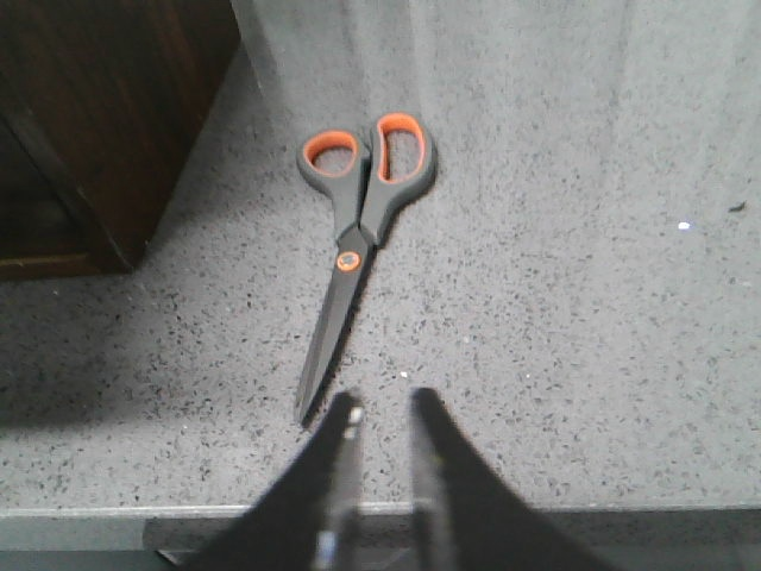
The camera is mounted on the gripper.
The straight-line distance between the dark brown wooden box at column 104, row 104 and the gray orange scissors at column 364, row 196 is thirteen centimetres.
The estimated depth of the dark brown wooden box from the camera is twenty-seven centimetres.
